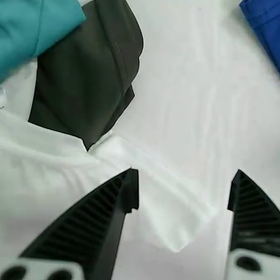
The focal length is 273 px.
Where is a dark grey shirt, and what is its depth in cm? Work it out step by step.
Pixel: (85, 71)
Endpoints: (48, 128), (133, 13)
Size in the image = √((133 − 48)² + (128 − 13)²) = 143 px
True size ≈ 10.1 cm
Distance from the camera = focal length × true size ÷ size in the image = 273 × 10.1 ÷ 143 = 19.3 cm
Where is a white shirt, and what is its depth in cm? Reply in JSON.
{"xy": [31, 187], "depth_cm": 21.0}
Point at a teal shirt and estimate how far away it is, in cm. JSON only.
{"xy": [7, 29], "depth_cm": 16.7}
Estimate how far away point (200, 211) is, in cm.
22.7
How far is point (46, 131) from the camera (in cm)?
18.8
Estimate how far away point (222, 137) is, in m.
0.214
